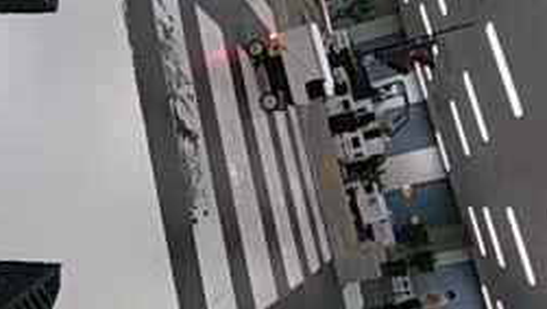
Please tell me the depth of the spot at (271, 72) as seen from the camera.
4.75 meters

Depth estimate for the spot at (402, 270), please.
14.45 meters

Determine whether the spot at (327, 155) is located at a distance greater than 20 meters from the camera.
No

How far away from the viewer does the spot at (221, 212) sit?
2.94 meters

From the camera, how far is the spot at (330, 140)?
8.31 meters

